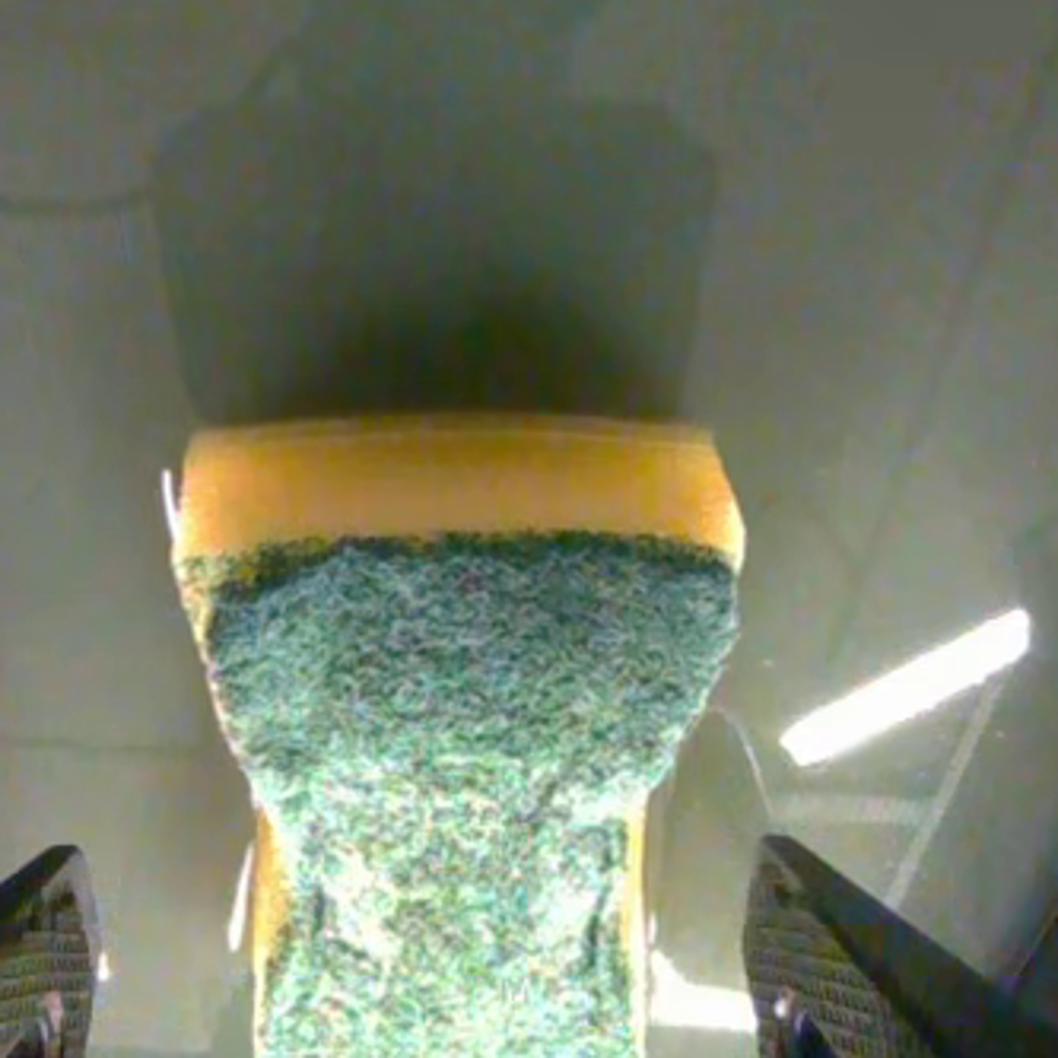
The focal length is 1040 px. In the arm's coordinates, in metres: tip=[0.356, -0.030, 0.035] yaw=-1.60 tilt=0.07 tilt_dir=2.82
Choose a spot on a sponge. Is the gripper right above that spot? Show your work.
Sponge: pixel (459, 576)
Spot straight below the gripper: (422, 793)
Error right in the image: about 0.003 m
Error up in the image: about 0.026 m
Image right, in the arm's axes = (cos(yaw), sin(yaw)) = (cos(-1.60), sin(-1.60)) = (-0.029, -1.000)
Image up, in the arm's axes = (-sin(yaw), cos(yaw)) = (1.000, -0.029)
Move = error right * image right + error up * image up = 0.003 * (-0.029, -1.000) + 0.026 * (1.000, -0.029) = (0.026, -0.004) m
Target = tip + move = (0.356, -0.030) + (0.026, -0.004) = (0.382, -0.034) m
Distance to move = sqrt(0.026^2 + (-0.004)^2) = 0.026 m
Lined up (within 0.02 m)? 0.026 >= 0.02, so no
